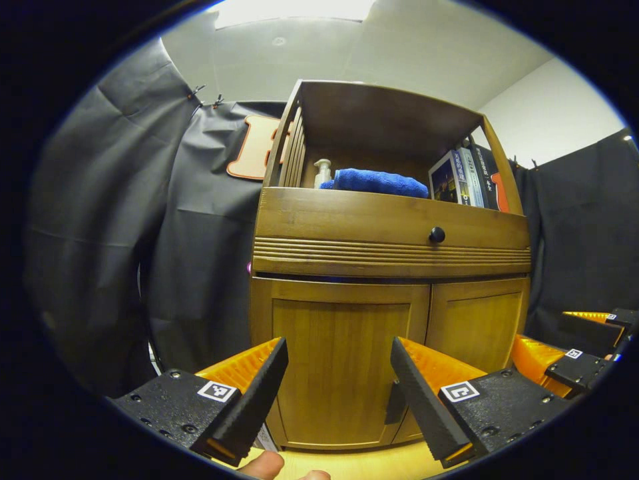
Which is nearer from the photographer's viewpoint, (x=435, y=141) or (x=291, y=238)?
(x=291, y=238)

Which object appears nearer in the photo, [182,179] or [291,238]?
[291,238]

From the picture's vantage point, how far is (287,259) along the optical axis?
0.292 m

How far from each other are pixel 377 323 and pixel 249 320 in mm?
185

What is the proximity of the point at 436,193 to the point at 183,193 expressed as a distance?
791 millimetres

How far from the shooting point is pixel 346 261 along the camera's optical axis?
0.952ft

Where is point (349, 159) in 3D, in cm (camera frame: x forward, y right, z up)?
(69.6, 9.9, 32.4)

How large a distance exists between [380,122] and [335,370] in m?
0.720

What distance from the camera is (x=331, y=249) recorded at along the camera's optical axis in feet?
0.962

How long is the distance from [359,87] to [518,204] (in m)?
0.517

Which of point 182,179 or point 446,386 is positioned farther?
point 182,179

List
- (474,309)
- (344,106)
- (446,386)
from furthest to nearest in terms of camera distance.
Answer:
(344,106), (474,309), (446,386)

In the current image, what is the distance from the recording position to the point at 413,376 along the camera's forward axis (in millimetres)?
83

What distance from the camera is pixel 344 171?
0.347m

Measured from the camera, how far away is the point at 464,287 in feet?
0.916

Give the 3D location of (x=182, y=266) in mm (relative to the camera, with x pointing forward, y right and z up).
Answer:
(526, -402, -84)

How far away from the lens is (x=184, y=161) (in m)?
0.587

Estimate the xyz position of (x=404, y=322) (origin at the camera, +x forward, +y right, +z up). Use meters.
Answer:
(0.278, 0.124, -0.140)

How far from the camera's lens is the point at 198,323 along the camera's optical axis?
512mm

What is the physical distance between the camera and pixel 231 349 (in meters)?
0.562

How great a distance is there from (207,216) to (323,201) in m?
0.457

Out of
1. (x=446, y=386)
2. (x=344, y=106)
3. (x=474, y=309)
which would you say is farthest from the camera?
(x=344, y=106)

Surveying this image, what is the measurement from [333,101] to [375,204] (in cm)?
44.1
